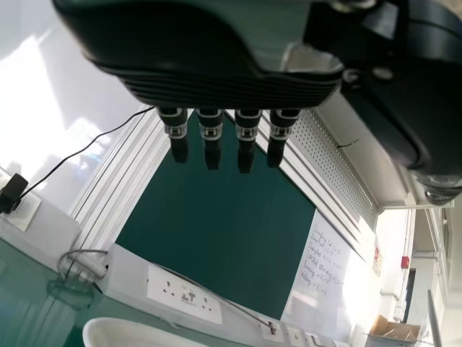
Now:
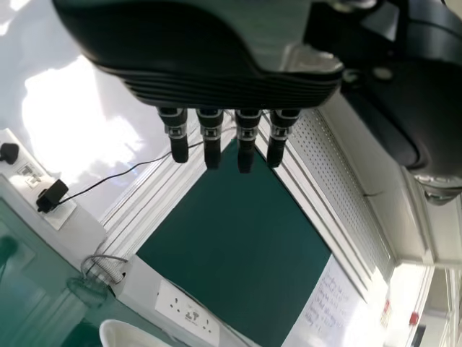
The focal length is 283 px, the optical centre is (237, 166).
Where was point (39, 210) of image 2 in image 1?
[0, 211]
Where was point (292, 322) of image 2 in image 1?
[290, 285]
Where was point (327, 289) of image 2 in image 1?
[317, 245]
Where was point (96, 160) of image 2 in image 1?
[54, 148]
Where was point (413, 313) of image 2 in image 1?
[403, 257]
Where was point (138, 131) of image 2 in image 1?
[95, 110]
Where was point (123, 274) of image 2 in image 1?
[106, 266]
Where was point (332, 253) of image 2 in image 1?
[317, 209]
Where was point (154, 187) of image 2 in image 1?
[122, 167]
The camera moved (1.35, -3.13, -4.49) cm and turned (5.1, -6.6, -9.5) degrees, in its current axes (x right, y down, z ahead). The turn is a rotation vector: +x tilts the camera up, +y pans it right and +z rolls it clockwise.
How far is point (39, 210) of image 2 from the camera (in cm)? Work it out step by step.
In image 1: (0, 211)
Lens distortion: too large to triangulate
Estimated depth ≈ 41.5 cm
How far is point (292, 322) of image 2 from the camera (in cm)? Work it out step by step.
In image 1: (290, 285)
Lens distortion: too large to triangulate
Estimated depth ≈ 92.7 cm
